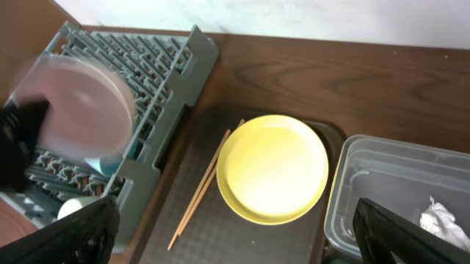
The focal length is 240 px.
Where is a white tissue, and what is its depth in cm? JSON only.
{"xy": [438, 219], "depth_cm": 29.5}
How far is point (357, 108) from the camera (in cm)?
40.5
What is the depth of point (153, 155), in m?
0.46
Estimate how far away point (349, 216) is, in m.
0.34
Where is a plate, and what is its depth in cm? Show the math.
Location: (273, 158)
Endpoints: (217, 170), (327, 170)
Span in the image = 327 - 217 = 110 px
Actual span ≈ 18.5 cm
Depth = focal length × actual span / span in the image = 240 × 18.5 / 110 = 40.4 cm
